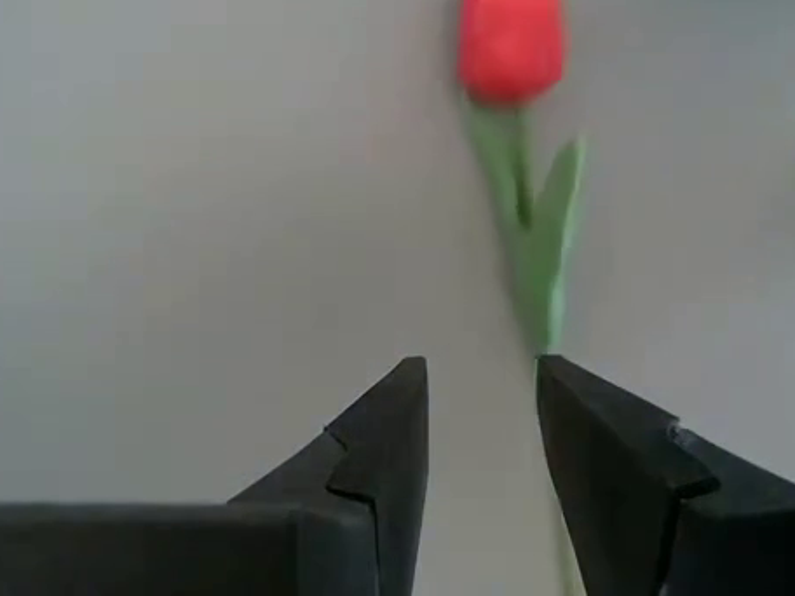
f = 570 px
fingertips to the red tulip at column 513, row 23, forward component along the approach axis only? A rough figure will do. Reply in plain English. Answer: Projected onto the approach axis, the distance from the fingertips to the red tulip at column 513, row 23 comes to 9cm.
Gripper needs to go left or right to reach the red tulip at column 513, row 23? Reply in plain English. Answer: The red tulip at column 513, row 23 is positioned to the gripper's right.
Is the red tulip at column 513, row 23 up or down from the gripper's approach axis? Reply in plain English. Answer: In the end effector's frame, pointing straight at the red tulip at column 513, row 23 requires the gripper to move up.
